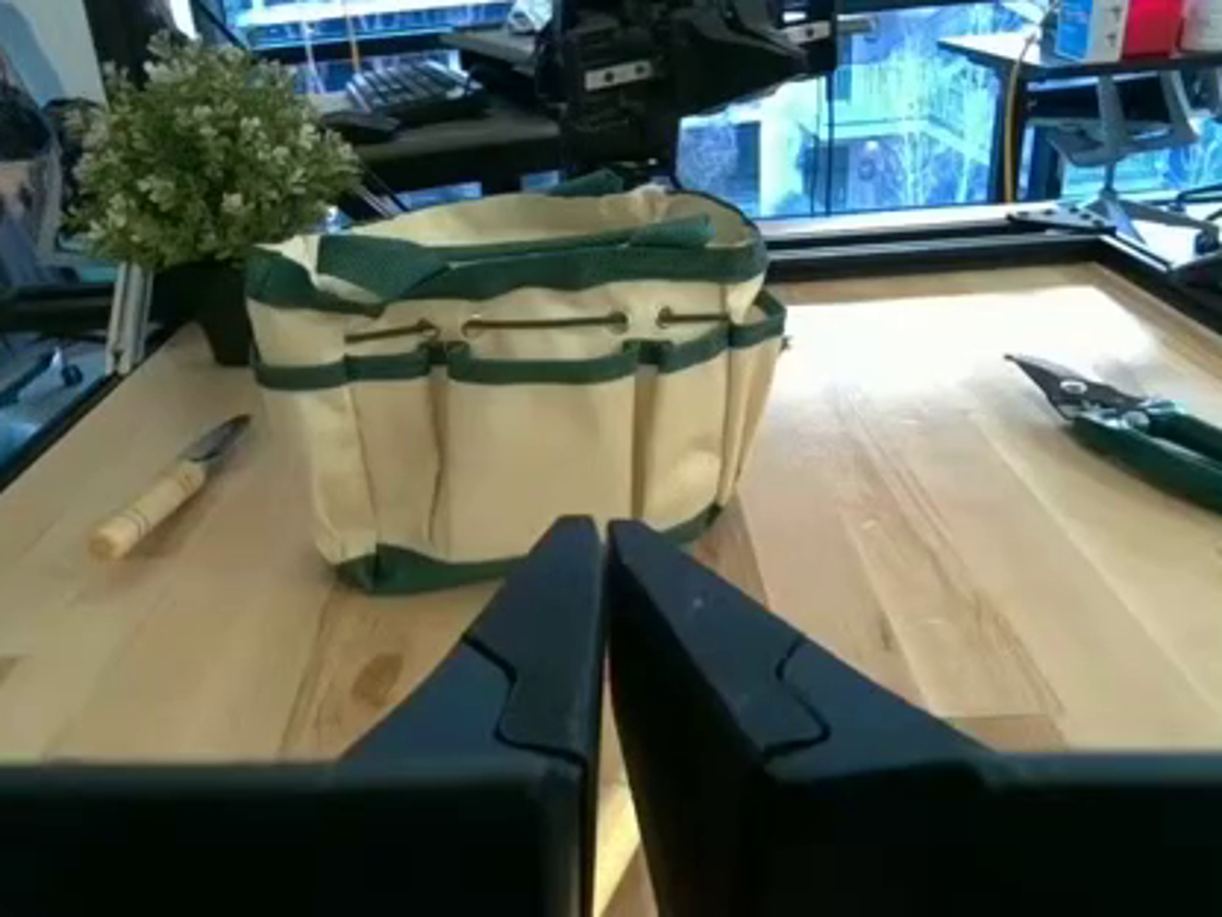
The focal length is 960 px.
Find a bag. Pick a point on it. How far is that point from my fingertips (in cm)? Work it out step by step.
Where the fingertips would meet: pixel (617, 552), depth ≈ 10.9 cm
Bag: pixel (521, 342), depth ≈ 35.9 cm
Forward = object depth - fingertip depth = 35.9 - 10.9 = 25.0 cm
Right of the fingertips ≈ -1.2 cm
Down from the fingertips ≈ -3.6 cm
Total distance = √(forward² + right² + down²) = √(25.0² + (-1.2)² + (-3.6)²) = 25.3 cm
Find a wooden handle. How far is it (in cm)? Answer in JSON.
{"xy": [130, 524], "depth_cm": 43.9}
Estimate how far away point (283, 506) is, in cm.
48.6
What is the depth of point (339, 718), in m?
0.342
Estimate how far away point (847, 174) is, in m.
3.444
